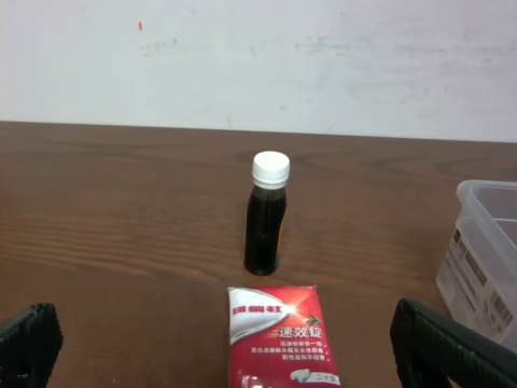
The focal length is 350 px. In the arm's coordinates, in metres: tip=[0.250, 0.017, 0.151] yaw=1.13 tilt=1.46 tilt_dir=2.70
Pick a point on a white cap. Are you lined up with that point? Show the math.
White cap: at (270, 168)
Where the gripper would land, going straight down: below the picture
Gap right in the picture ≈ 0.043 m
Gap up in the picture ≈ 0.182 m
Picture right, in the arm's axes = (cos(yaw), sin(yaw)) = (cos(1.13), sin(1.13)) = (0.427, 0.904)
Picture up, in the arm's axes = (-sin(yaw), cos(yaw)) = (-0.904, 0.427)
Move = gap right × picture right + gap up × picture up = 0.043 × (0.427, 0.904) + 0.182 × (-0.904, 0.427) = (-0.146, 0.117) m
Target = tip + move = (0.250, 0.017) + (-0.146, 0.117) = (0.104, 0.134) m
Length of the move = √((-0.146)² + 0.117²) = 0.187 m
Lined up (within 0.02 m)? 0.187 ≥ 0.02, so no
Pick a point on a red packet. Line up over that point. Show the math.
Red packet: at (281, 334)
Where the gripper would land, going straight down: below the picture
Gap right in the picture ≈ 0.046 m
Gap up in the picture ≈ 0.086 m
Picture right, in the arm's axes = (cos(yaw), sin(yaw)) = (cos(1.13), sin(1.13)) = (0.427, 0.904)
Picture up, in the arm's axes = (-sin(yaw), cos(yaw)) = (-0.904, 0.427)
Move = gap right × picture right + gap up × picture up = 0.046 × (0.427, 0.904) + 0.086 × (-0.904, 0.427) = (-0.058, 0.078) m
Target = tip + move = (0.250, 0.017) + (-0.058, 0.078) = (0.192, 0.095) m
Length of the move = √((-0.058)² + 0.078²) = 0.097 m
Already lined up (within 0.02 m)? 0.097 ≥ 0.02, so no
